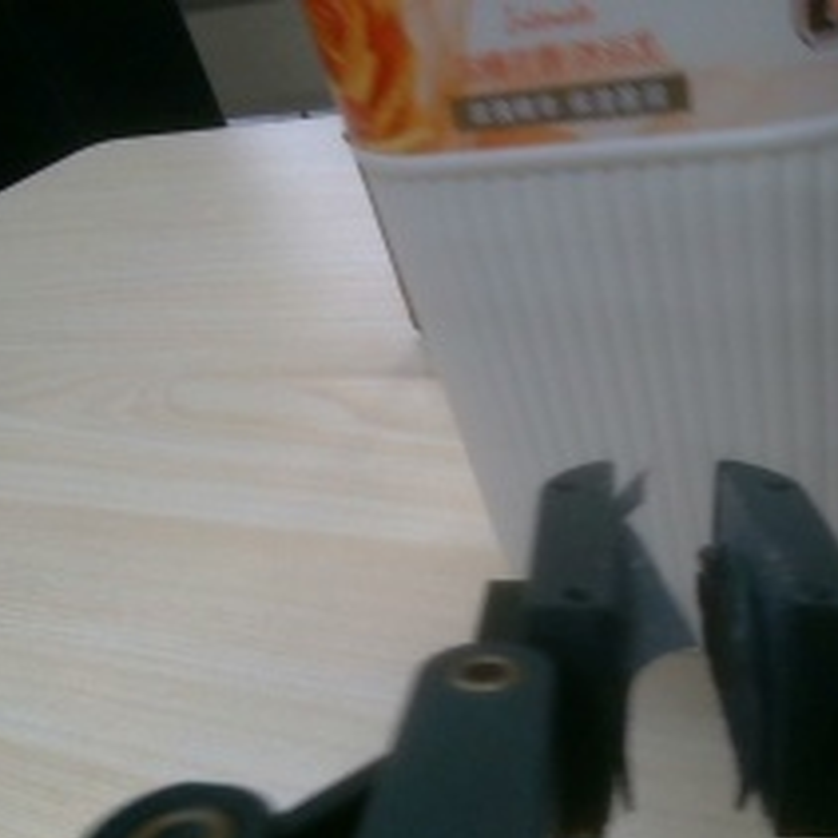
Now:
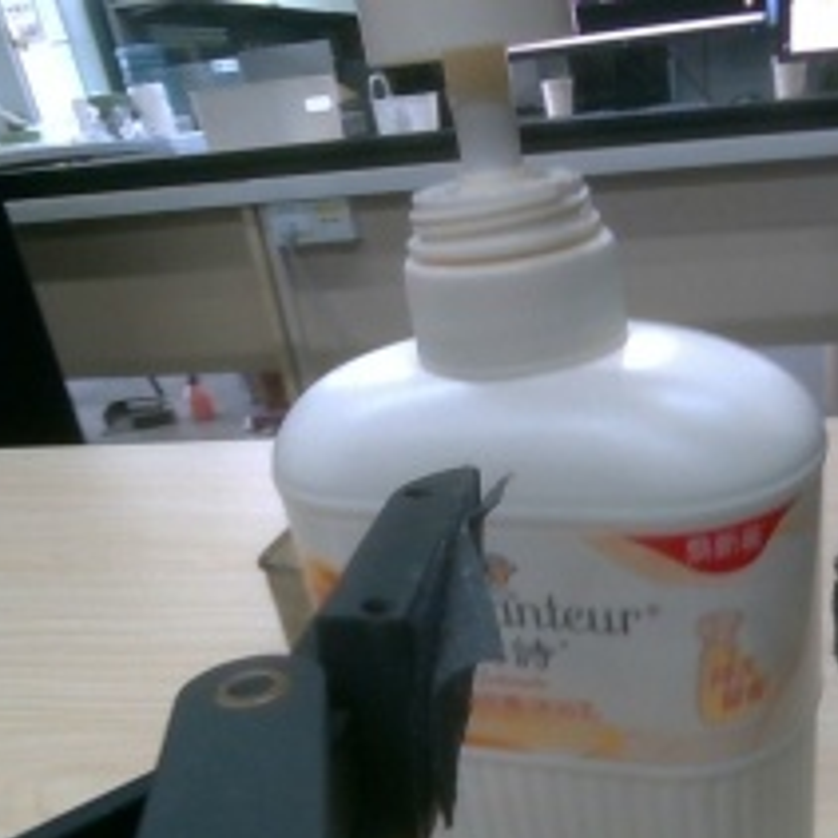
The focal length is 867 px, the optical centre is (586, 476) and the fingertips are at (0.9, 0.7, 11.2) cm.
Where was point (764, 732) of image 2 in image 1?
out of view
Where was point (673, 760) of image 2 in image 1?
[762, 117]
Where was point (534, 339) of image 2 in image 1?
out of view
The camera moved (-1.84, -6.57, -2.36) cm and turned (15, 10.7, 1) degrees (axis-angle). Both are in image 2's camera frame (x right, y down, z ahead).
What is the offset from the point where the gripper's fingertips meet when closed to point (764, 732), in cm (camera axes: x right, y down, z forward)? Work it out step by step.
Match in image 1: out of view, so can't triangulate
Depth ≈ 14.5 cm
Right of the camera = (x − centre x) × depth / focal length = (764 − 586) × 14.5 / 867 = 3.0 cm
Down from the camera = (y − centre y) × depth / focal length = (732 − 476) × 14.5 / 867 = 4.3 cm
From the fingertips = (right, down, depth) − fingertips = (3.0, 4.3, 14.5) − (0.9, 0.7, 11.2) = (2.1, 3.6, 3.3) cm
Between the fingers? no
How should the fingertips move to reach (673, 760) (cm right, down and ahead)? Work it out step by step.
Match in image 1: (762, 117)
Lens distortion: small
Without the rotation = (762, 117) rotated by (-15, -10.7, -1) degrees = (587, 365)
Parallax in y = 365 − 760 = -395 px
Pixels from centre = 365 − 476 = -111 px
Depth = (focal length × move down − pixels from centre × move ahead) / parallax = (867 × (-6.57) − (-111) × (-2.36)) / (-395) = (-5696.19 − 261.96) / (-395) = -5958.15 / (-395) = 15.1 cm
Right of the camera = (x − centre x) × depth / focal length = (673 − 586) × 15.1 / 867 = 1.5 cm
Down from the camera = (y − centre y) × depth / focal length = (760 − 476) × 15.1 / 867 = 4.9 cm
From the fingertips = (right, down, depth) − fingertips = (1.5, 4.9, 15.1) − (0.9, 0.7, 11.2) = (0.6, 4.2, 3.9) cm
Between the fingers? no
